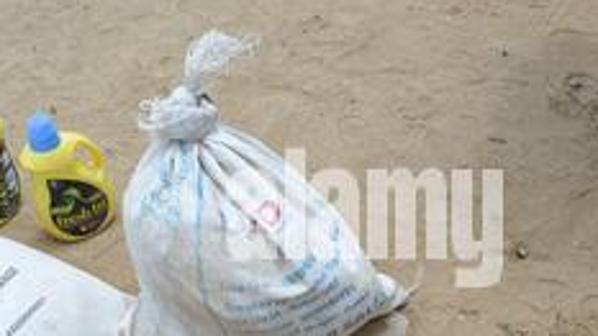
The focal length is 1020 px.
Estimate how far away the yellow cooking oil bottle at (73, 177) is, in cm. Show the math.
Endpoints: (44, 111), (84, 240)
Actual span: about 29.3 cm
Apparent span = sqrt((84 - 44)^2 + (240 - 111)^2) = 135 px
Depth = focal length * actual span / apparent span = 1020 * 29.3 / 135 = 221.4 cm
